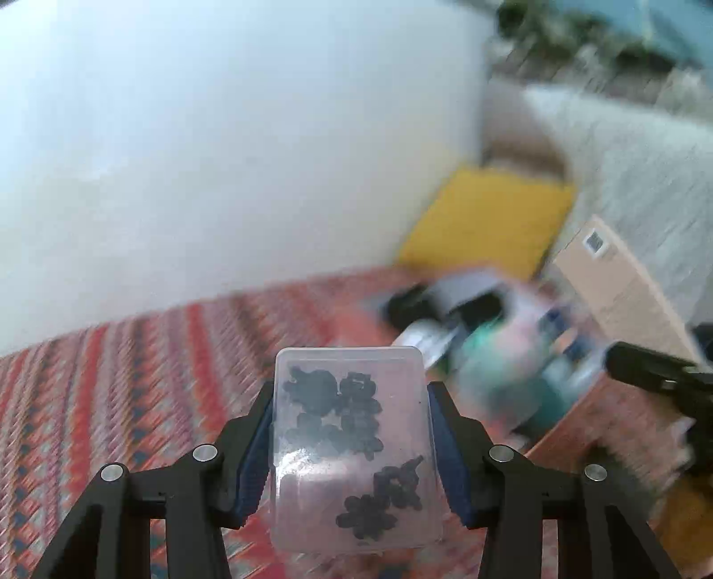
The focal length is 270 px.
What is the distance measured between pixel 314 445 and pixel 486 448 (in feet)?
0.186

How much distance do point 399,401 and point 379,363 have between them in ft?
0.055

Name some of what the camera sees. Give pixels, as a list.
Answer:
- small transparent case [352, 446]
- pink container [593, 414]
- carton [624, 290]

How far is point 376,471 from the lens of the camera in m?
0.081

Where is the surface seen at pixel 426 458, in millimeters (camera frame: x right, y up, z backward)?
(25, -57, -84)

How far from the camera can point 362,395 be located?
3.79 inches

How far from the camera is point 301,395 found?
0.095 m

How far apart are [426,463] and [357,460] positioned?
0.024 m

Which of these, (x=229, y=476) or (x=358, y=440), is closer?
(x=229, y=476)

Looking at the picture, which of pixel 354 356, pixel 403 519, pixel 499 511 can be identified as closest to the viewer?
pixel 499 511

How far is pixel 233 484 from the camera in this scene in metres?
0.057

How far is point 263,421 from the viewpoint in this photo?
3.34 inches

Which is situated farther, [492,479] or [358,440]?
[358,440]

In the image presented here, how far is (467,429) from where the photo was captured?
7.7cm

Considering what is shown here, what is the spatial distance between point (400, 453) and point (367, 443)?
0.012 meters

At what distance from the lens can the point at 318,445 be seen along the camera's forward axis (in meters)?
0.085

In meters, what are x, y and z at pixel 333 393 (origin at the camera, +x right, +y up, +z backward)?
(-0.008, -0.035, -0.096)

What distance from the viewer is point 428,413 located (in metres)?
0.093
